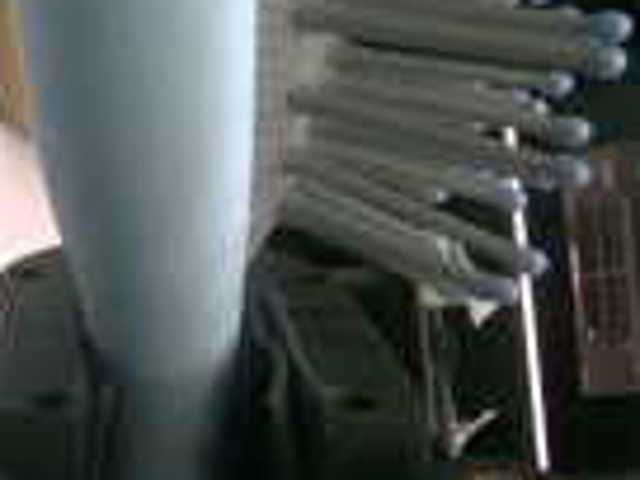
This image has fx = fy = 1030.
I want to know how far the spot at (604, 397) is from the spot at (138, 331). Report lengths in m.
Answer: 1.68 m.
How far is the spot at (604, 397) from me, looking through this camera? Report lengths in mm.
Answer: 1683 mm.
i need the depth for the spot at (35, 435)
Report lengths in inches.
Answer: 3 in.
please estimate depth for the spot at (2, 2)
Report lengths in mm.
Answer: 226 mm.
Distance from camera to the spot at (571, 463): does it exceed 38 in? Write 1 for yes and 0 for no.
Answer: 1
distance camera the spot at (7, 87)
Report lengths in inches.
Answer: 9 in.
